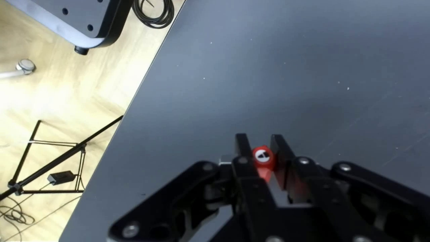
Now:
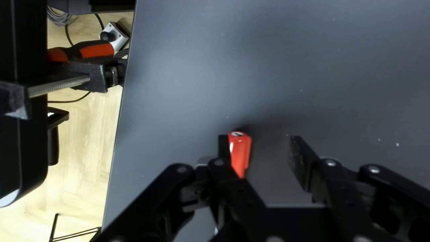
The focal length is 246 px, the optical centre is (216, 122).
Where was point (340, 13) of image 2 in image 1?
out of view
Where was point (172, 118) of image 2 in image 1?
[213, 28]
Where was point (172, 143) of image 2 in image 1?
[206, 46]
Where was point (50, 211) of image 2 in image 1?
[34, 116]
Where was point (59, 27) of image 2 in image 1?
out of view
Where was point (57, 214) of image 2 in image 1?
[39, 121]
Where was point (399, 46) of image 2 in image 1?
[371, 22]
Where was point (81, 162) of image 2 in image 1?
[77, 79]
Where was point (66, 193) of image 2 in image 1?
[54, 104]
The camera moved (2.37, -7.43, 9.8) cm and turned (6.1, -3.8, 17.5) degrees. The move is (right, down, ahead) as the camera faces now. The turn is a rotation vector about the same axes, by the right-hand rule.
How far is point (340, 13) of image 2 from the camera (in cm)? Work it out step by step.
Match in image 1: out of view, so can't triangulate
Depth ≈ 16.4 cm
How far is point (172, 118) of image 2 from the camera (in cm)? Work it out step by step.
Match in image 1: (213, 28)
Lens distortion: small
Corrected for the turn = (213, 28) rotated by (-6.1, 3.8, -17.5) degrees = (206, 59)
Parallax in y = 59 − 118 = -59 px
Pixels from centre = 59 − 122 = -63 px
Depth = (focal length × move down − pixels from centre × move ahead) ÷ parallax = (246 × (-7.43) − (-63) × 9.8) ÷ (-59) = (-1827.78 − (-617.4)) ÷ (-59) = -1210.38 ÷ (-59) = 20.5 cm
